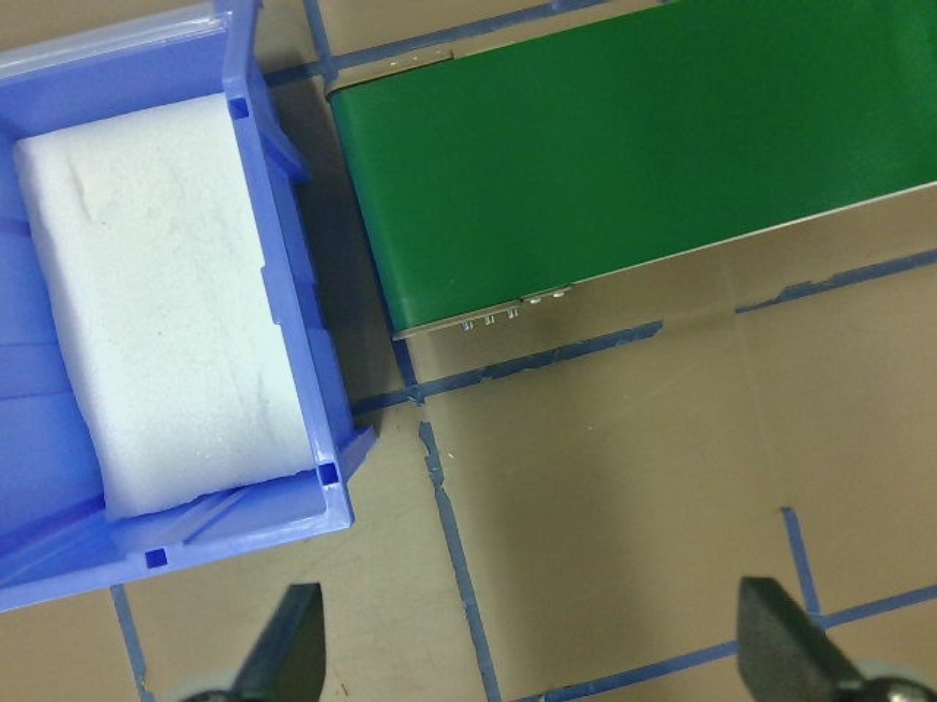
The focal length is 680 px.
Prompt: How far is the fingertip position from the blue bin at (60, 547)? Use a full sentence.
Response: The distance separating the blue bin at (60, 547) from the fingertips is 35.6 cm.

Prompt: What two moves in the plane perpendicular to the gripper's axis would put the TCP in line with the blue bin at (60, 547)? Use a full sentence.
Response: To center the blue bin at (60, 547) on the tool axis, the gripper moves 25.7 cm to the left and 8.3 cm down.

